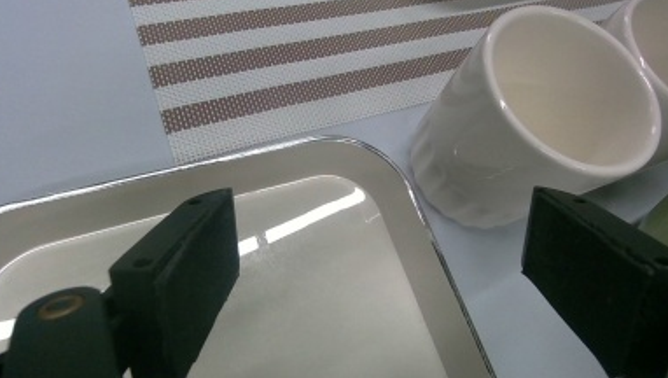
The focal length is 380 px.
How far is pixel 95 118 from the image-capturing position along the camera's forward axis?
5.97 inches

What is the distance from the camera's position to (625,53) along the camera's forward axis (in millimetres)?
125

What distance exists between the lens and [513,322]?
0.511 ft

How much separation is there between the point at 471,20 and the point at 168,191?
0.188 m

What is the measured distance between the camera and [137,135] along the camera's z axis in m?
0.152

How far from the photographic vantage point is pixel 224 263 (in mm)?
91

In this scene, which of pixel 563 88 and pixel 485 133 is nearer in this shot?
pixel 485 133

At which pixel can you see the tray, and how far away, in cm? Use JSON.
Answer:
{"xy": [324, 324], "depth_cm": 13.8}

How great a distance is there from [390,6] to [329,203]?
0.123 meters

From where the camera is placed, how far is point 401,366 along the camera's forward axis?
13.7 centimetres

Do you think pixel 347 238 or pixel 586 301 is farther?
pixel 347 238

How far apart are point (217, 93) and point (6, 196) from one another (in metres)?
0.084

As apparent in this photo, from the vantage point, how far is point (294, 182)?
153 millimetres

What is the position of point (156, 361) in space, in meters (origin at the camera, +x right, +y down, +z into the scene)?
(-0.030, 0.030, 0.066)

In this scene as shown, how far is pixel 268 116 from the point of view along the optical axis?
6.57 inches

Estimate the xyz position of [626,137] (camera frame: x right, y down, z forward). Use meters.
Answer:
(0.097, -0.017, 0.121)

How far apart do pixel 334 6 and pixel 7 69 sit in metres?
0.145

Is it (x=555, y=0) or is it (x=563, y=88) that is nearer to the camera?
(x=563, y=88)
